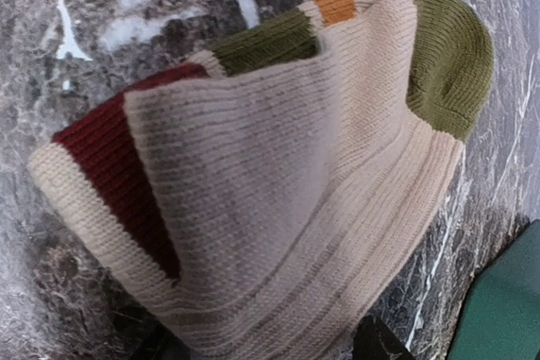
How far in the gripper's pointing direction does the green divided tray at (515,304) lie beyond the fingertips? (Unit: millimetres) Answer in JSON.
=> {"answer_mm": 65}
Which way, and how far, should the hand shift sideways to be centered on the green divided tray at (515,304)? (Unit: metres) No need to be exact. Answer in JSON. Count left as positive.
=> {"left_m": -0.18}
